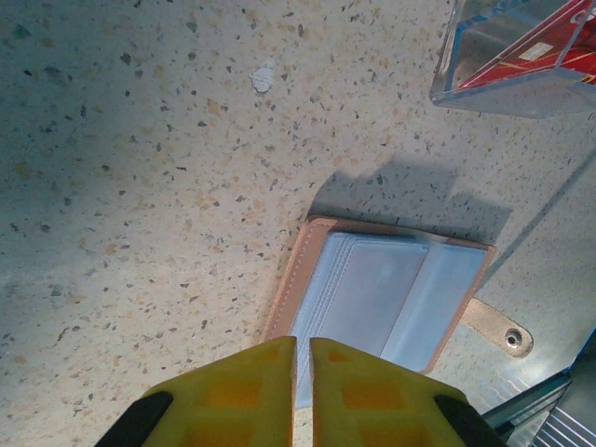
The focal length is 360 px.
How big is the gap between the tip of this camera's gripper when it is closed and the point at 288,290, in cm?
6.1

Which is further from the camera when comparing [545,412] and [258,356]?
[545,412]

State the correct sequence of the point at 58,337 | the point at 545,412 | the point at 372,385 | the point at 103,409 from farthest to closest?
the point at 545,412, the point at 103,409, the point at 58,337, the point at 372,385

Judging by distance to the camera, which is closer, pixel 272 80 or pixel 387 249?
pixel 272 80

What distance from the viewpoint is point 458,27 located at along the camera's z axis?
148 millimetres

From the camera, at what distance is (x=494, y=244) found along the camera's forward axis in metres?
0.253

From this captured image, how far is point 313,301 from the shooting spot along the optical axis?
16.0 cm

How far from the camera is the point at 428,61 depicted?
15.0 centimetres

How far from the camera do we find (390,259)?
6.70 inches

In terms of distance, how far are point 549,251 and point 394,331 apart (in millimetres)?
210

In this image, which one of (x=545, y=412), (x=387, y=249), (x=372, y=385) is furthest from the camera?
(x=545, y=412)

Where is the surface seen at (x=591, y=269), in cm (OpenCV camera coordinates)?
(33.9, 5.4, 41.3)

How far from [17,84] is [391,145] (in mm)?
130

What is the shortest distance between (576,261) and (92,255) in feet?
1.437

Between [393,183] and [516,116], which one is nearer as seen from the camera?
[393,183]

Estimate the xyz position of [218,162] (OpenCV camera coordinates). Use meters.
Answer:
(-0.026, -0.020, 0.119)

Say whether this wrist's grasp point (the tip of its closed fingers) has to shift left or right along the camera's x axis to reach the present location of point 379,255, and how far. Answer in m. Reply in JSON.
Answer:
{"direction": "right", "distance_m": 0.036}

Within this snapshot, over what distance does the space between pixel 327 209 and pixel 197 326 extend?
71 millimetres

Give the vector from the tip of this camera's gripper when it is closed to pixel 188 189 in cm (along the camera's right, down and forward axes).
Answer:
(-3.7, -4.5, 2.5)

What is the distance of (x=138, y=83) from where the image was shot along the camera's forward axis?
98mm

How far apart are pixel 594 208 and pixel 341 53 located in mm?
335

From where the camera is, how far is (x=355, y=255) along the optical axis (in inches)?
6.23

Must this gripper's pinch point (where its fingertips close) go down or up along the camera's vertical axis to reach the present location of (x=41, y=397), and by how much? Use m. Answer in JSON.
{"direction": "down", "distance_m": 0.024}

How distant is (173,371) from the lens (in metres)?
0.146

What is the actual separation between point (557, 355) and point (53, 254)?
617 mm

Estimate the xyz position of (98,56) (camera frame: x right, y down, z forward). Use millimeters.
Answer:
(-50, -42, 91)

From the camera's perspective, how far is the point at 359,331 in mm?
182
